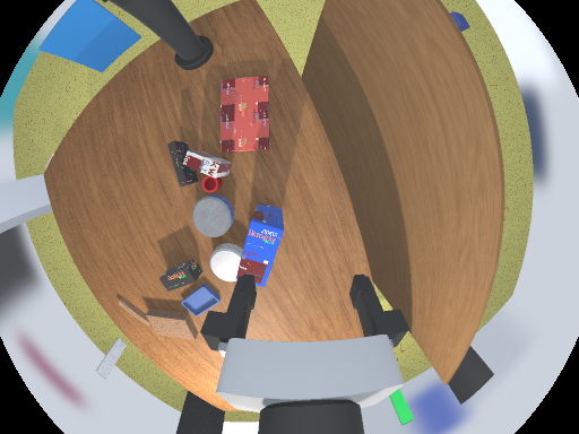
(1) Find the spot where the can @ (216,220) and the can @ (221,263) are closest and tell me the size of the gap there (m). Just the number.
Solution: 0.026
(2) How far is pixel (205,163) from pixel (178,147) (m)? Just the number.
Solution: 0.089
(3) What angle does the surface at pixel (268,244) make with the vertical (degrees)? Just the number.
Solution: 90
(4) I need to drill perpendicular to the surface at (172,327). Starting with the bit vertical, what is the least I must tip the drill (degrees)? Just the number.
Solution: 0
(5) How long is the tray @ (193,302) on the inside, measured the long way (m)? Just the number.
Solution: 0.101
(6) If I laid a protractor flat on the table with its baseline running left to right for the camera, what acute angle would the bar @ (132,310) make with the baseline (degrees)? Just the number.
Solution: 34
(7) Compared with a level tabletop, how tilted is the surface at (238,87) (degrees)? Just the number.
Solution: 0
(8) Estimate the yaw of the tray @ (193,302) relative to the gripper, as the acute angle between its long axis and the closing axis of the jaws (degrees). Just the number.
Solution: 38
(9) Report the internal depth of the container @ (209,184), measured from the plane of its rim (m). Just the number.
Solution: 0.026
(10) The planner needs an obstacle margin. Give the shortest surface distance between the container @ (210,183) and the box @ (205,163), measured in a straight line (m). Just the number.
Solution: 0.008
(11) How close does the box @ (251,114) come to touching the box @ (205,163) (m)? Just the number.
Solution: 0.012
